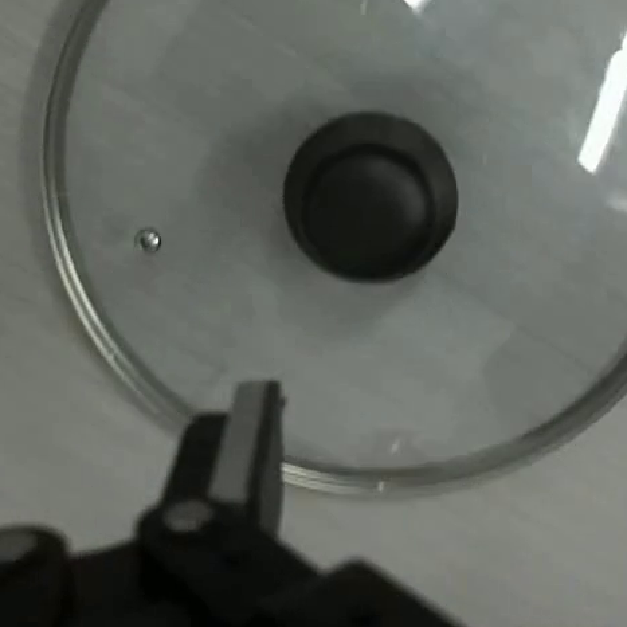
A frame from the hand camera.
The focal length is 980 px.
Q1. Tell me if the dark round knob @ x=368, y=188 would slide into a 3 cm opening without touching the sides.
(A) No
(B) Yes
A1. (A)

